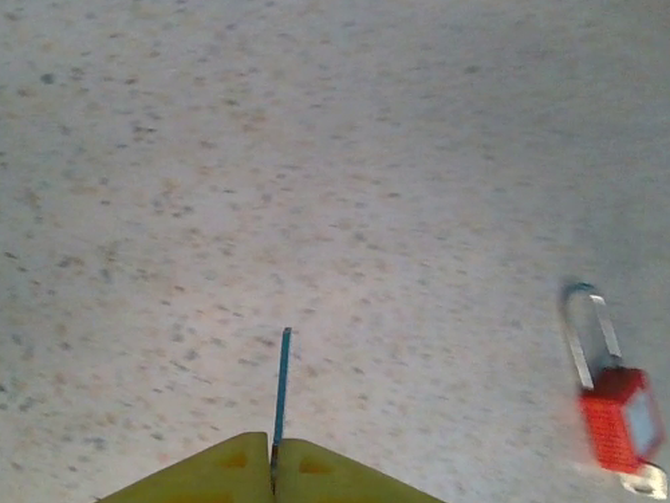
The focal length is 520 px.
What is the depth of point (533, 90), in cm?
28.8
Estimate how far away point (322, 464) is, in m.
0.08
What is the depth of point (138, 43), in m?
0.16
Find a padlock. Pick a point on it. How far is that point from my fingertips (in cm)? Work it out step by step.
Where the fingertips would meet: pixel (273, 466), depth: about 9.3 cm
Padlock: pixel (617, 396), depth: about 27.8 cm
Forward = object depth - fingertip depth = 27.8 - 9.3 = 18.5 cm
Right of the fingertips: about 18.8 cm
Down from the fingertips: about 3.2 cm
Straight-line distance = sqrt(forward^2 + right^2 + down^2) = sqrt(18.5^2 + 18.8^2 + 3.2^2) = 26.6 cm
